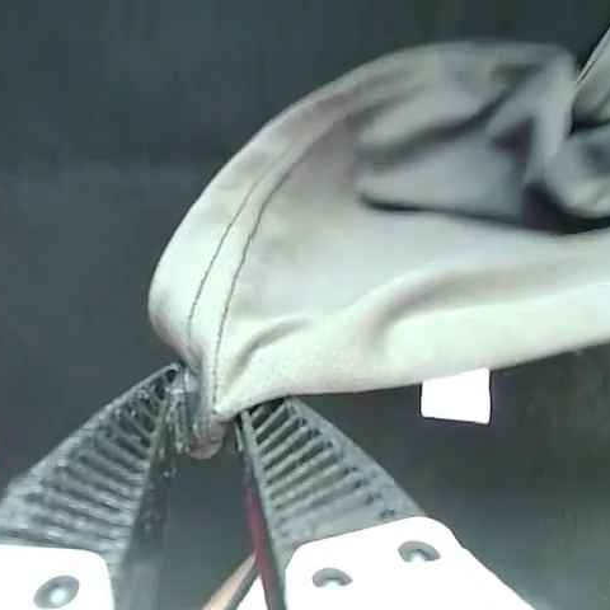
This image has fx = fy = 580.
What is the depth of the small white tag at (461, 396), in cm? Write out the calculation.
Actual size ≈ 3.2 cm
Edges: (421, 396), (491, 396)
Size in pixels = 491 - 421 = 70 px
Depth = focal length × actual size / size in pixels = 580 × 3.2 / 70 = 26.5 cm
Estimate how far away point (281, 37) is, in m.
0.298
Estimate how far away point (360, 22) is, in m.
0.292
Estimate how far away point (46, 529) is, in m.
0.082
